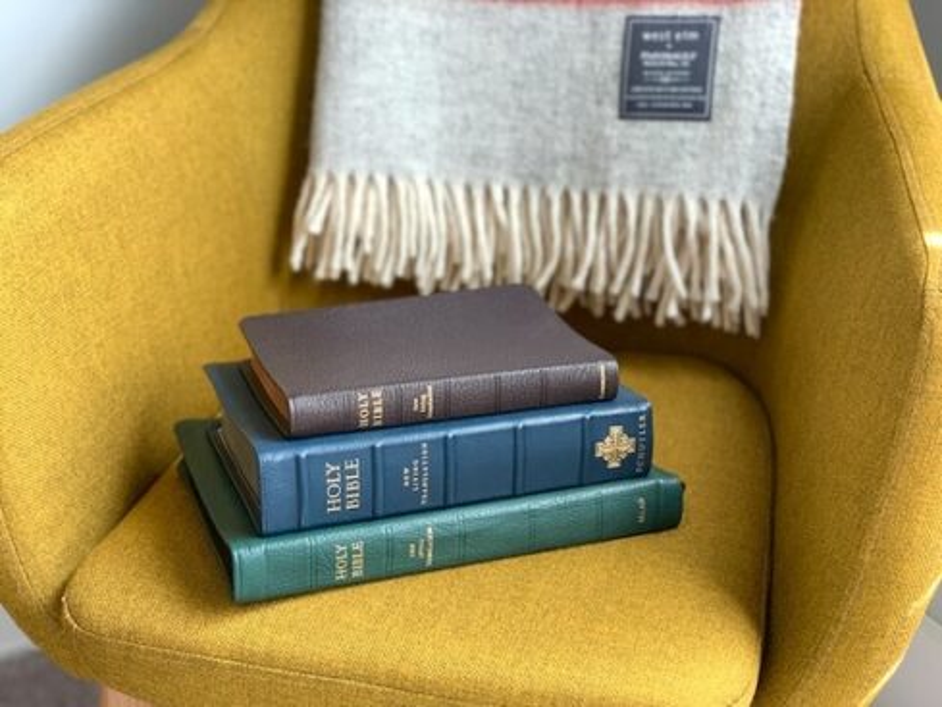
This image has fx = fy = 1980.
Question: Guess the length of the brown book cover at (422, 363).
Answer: ~8 inches

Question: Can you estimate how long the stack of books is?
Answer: ~10 inches

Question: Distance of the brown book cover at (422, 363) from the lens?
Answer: ~41 inches

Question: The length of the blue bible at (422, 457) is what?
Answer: ~9 inches

